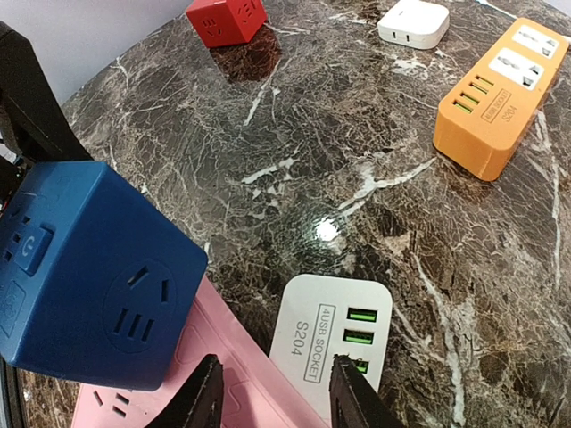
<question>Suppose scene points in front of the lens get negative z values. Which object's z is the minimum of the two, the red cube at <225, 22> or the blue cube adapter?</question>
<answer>the red cube</answer>
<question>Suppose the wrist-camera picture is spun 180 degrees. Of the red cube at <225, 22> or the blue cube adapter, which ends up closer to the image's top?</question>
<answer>the blue cube adapter</answer>
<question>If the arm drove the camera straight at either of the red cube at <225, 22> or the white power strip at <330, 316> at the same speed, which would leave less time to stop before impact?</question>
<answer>the white power strip</answer>
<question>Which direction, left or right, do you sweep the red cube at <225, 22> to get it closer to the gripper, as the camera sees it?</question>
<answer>right</answer>
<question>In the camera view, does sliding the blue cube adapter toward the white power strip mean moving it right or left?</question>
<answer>right</answer>
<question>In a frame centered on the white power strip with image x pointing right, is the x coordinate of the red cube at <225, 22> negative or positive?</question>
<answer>negative</answer>
